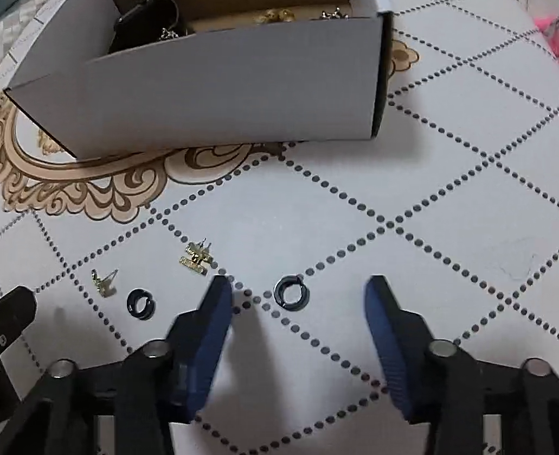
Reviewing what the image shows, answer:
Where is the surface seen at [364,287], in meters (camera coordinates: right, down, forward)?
(0.033, 0.024, 0.126)

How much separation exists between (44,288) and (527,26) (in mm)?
356

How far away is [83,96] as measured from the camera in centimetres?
12.2

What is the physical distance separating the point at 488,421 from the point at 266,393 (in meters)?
0.09

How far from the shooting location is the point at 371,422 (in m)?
0.11

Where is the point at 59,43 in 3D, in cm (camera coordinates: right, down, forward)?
(-13.0, -10.2, 14.1)

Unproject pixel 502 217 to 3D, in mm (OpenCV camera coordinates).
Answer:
(98, -3, 125)

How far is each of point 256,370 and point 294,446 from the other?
3.5 centimetres

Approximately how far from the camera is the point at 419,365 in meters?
0.07

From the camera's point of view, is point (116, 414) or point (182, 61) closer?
point (116, 414)

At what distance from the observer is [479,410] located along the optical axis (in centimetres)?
5.3

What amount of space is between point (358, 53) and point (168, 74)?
0.07 meters

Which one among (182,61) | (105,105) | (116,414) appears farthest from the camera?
(105,105)

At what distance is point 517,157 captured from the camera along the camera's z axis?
13.1cm

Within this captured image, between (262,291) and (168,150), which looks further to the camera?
(168,150)

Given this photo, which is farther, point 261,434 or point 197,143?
point 197,143

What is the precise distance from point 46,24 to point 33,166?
10.0 centimetres

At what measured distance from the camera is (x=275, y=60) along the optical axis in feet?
0.34

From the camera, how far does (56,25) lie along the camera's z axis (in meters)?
0.13

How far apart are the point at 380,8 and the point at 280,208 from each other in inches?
3.54

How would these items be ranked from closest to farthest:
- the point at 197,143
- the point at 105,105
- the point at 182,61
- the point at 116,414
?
the point at 116,414
the point at 182,61
the point at 105,105
the point at 197,143

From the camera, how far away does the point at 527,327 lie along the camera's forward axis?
10.8 cm

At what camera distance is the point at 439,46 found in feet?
0.53
